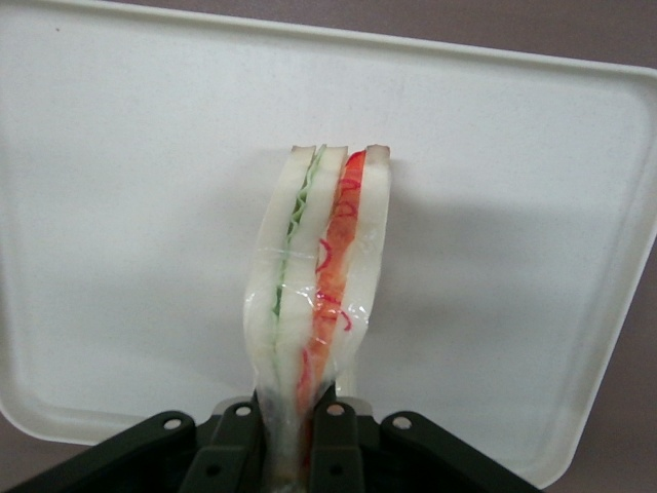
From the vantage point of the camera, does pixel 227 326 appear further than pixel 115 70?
Yes

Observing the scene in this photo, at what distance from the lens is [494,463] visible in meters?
0.094

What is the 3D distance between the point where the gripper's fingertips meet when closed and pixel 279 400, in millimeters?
36

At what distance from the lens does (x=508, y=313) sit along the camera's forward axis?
9.39 inches

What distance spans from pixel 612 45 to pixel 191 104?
215 mm

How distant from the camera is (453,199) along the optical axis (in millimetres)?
220

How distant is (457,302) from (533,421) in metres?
0.102

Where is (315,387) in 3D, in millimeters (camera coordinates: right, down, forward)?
(-5, 44, 129)

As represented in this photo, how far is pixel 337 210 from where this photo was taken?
6.33 inches

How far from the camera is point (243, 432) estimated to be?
10.7cm

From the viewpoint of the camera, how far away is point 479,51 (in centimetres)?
19.6

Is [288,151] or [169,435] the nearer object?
[169,435]

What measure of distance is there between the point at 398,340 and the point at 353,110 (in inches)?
5.42

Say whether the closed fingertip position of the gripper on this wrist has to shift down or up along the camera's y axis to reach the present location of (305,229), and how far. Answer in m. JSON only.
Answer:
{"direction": "up", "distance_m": 0.061}

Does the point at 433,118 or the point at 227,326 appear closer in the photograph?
the point at 433,118

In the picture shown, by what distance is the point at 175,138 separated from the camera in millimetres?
216

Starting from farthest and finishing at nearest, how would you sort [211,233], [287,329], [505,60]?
1. [211,233]
2. [505,60]
3. [287,329]

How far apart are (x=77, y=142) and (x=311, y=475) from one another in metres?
0.219

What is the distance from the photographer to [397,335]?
245mm

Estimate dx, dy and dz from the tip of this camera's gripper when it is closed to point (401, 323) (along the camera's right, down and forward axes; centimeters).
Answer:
(5.5, -0.9, 7.9)

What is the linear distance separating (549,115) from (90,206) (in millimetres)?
257

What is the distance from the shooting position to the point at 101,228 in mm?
233

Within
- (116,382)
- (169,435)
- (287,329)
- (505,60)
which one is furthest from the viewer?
(116,382)

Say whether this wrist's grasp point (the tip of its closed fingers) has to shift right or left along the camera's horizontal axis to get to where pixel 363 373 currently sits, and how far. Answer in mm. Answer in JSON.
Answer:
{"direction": "right", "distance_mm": 33}

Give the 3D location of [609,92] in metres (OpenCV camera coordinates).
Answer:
(0.142, -0.081, 0.201)

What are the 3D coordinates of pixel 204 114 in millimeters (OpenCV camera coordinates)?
(-67, -73, 212)

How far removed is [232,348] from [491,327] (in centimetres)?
16.1
